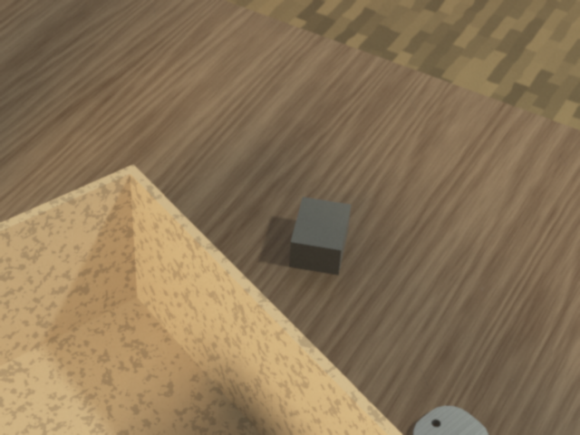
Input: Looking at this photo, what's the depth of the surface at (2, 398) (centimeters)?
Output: 48.1
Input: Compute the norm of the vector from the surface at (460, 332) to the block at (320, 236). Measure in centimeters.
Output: 7.5
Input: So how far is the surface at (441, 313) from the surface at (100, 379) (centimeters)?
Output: 15.2
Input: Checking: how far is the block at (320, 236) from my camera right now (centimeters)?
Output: 53.8
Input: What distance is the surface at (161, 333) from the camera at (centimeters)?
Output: 50.9
